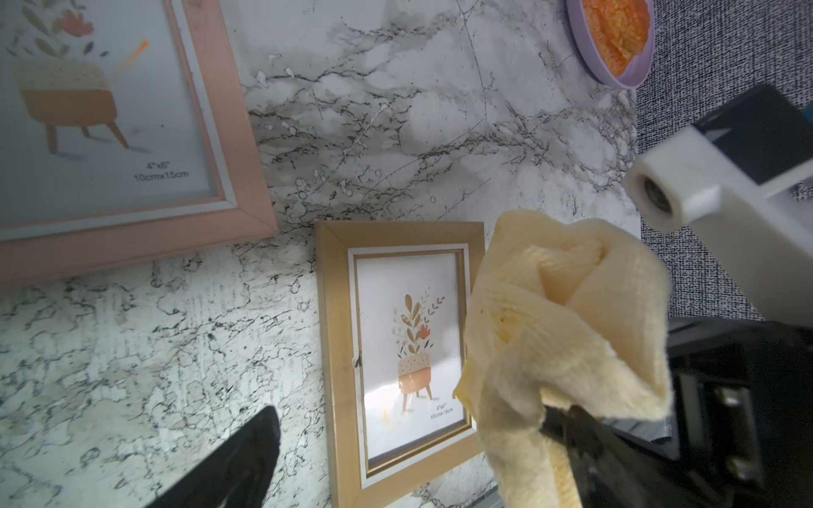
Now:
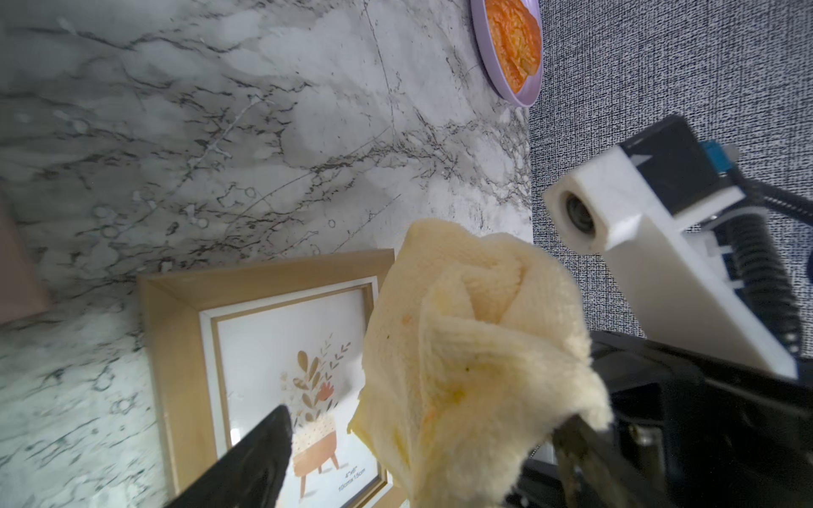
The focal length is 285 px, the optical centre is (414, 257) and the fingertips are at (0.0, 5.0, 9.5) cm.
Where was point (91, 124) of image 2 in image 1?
[297, 129]
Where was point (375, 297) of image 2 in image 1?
[466, 265]
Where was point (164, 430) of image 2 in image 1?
[323, 329]
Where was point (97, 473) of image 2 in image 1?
[289, 345]
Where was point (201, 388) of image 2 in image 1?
[346, 305]
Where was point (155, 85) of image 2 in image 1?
[328, 102]
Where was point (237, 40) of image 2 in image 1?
[374, 65]
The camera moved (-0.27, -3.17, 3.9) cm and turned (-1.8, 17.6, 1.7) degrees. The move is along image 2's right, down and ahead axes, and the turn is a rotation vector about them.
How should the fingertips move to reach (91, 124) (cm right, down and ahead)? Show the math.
Same point in image 1: (297, 129)
Lens distortion: small
Without the rotation = (297, 129) rotated by (1.8, -17.6, -1.7) degrees = (167, 95)
Disparity in x = 167 - 91 = 76 px
Pixels from centre = 167 - 414 = -247 px
Depth = (focal length · move right - pixels from centre · move ahead) / disparity = (285 · (-0.27) - (-247) · 3.9) / 76 = (-76.95 - (-963.3)) / 76 = 886.35 / 76 = 11.7 cm
Right of the camera ≈ -13.3 cm
Down from the camera ≈ -5.2 cm
Offset = (right, down, depth) - fingertips = (-13.3, -5.2, 11.7) - (0.0, 5.0, 9.5) = (-13.3, -10.2, 2.2) cm
Between the fingers? no
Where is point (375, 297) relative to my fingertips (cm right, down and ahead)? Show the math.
Same point in image 1: (466, 265)
Lens distortion: small
Without the rotation = (466, 265) rotated by (1.8, -17.6, -1.7) degrees = (378, 256)
Disparity in y = 256 - 297 = -41 px
Pixels from centre = 256 - 257 = -1 px
Depth = (focal length · move down - pixels from centre · move ahead) / disparity = (285 · (-3.17) - (-1) · 3.9) / (-41) = (-903.45 - (-3.9)) / (-41) = -899.55 / (-41) = 21.9 cm
Right of the camera ≈ -3.0 cm
Down from the camera ≈ 2.8 cm
Offset = (right, down, depth) - fingertips = (-3.0, 2.8, 21.9) - (0.0, 5.0, 9.5) = (-3.0, -2.2, 12.4) cm
Between the fingers? no
